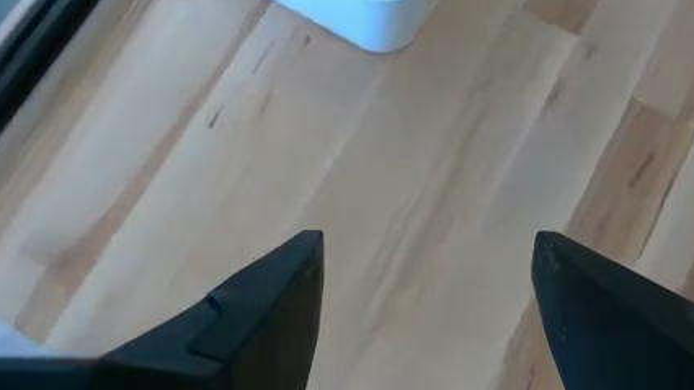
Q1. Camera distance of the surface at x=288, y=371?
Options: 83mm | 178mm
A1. 83mm

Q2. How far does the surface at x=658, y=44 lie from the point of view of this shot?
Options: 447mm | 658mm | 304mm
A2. 304mm

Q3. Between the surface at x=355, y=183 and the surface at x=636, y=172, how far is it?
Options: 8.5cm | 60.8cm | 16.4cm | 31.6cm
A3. 16.4cm

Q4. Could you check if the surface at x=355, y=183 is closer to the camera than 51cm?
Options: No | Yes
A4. Yes

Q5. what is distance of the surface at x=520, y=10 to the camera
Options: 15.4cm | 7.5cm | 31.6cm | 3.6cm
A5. 31.6cm

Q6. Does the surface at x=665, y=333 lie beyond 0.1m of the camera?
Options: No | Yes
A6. No

